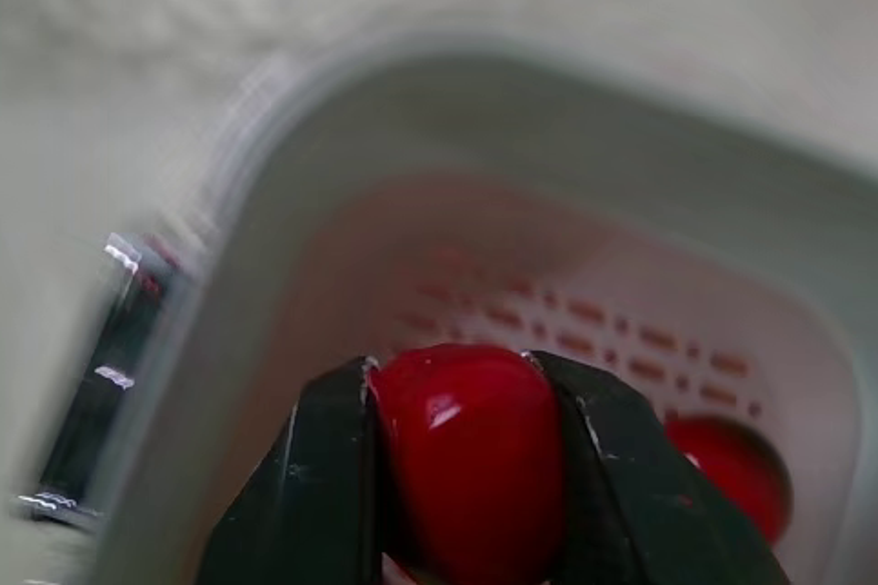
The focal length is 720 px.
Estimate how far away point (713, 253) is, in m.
0.162
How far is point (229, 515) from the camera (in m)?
0.066
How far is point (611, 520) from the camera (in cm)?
6.2
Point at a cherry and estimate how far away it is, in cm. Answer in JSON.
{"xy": [469, 418], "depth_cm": 7.6}
